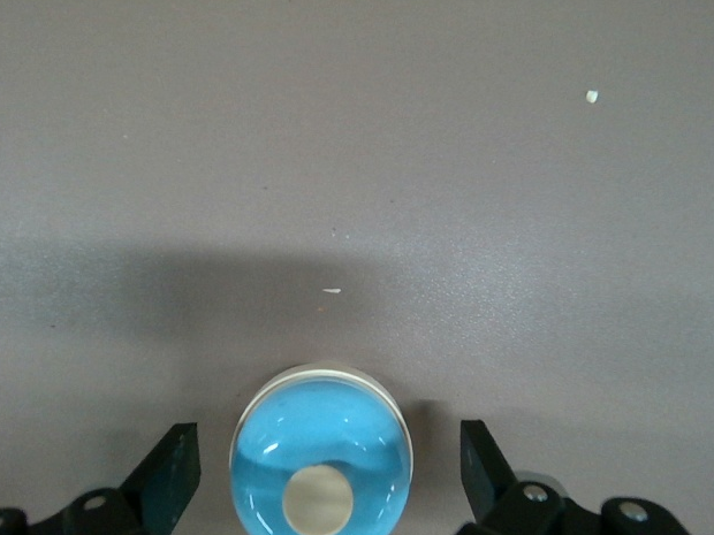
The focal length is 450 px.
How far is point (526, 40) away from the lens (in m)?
0.17

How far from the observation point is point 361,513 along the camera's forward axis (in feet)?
0.45

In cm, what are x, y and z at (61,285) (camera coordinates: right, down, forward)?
(-10.9, 0.7, 16.4)

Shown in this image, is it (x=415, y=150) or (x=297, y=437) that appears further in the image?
(x=415, y=150)

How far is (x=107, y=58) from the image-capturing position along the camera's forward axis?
0.555 ft

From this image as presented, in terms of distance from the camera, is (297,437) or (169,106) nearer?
(297,437)

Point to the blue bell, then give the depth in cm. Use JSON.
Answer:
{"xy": [321, 466], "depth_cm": 13.0}

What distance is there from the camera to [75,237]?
16.5cm

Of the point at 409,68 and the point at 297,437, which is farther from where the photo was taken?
the point at 409,68

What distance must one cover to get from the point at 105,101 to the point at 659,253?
0.22 meters

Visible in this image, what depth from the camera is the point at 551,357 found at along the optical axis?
168 millimetres

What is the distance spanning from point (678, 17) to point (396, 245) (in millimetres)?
146

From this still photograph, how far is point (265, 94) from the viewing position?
6.70 inches

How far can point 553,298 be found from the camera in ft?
0.56

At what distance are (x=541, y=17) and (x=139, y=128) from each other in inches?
6.39

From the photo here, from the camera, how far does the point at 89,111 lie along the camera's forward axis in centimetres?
16.8

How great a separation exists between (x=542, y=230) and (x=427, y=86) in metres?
0.07

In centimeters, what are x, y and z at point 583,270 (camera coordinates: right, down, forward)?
(8.7, 0.1, 17.0)
